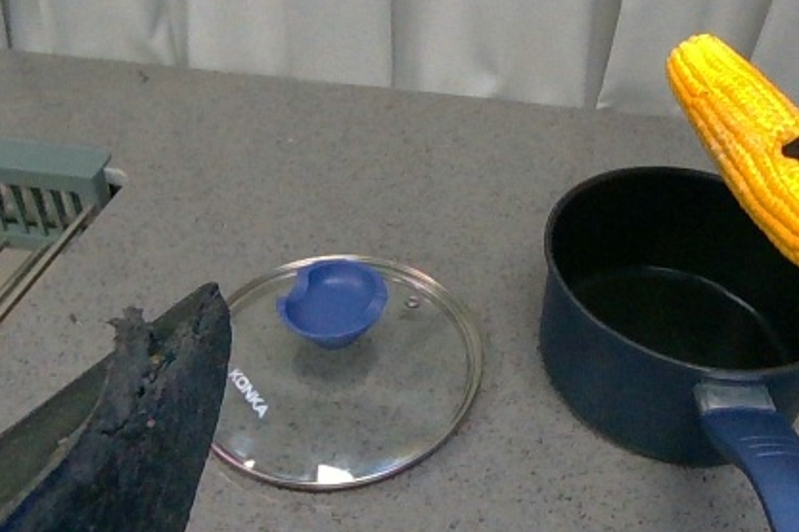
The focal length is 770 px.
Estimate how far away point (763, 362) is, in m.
0.458
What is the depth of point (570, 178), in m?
0.627
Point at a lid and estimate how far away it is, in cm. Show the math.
Pixel: (322, 408)
Opposite edges: (338, 487), (365, 257)
Size in pixels = sqrt((365 - 338)^2 + (487 - 257)^2) = 232 px
True size: about 12.2 cm
Depth = focal length * true size / size in pixels = 770 * 12.2 / 232 = 40.5 cm
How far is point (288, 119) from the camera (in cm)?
68.1
